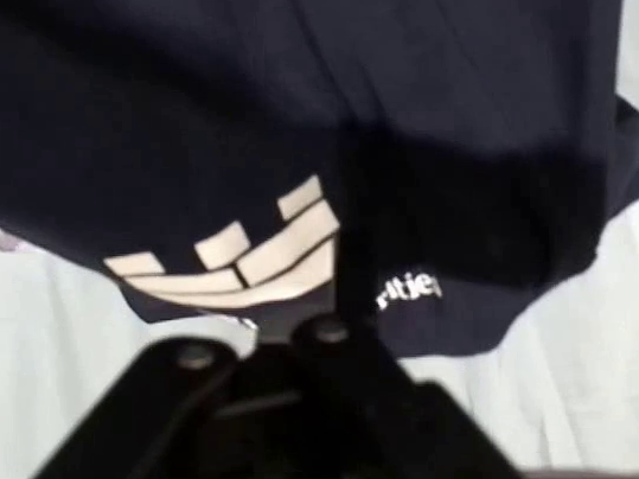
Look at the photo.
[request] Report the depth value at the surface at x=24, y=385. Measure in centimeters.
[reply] 38.1
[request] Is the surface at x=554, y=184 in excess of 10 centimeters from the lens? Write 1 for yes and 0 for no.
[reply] 1
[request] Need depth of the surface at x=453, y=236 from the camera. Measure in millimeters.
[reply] 179
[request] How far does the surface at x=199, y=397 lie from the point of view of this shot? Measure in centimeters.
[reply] 10.9
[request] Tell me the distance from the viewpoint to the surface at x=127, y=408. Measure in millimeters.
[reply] 107
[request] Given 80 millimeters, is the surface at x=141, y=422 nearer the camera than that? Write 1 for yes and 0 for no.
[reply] 0
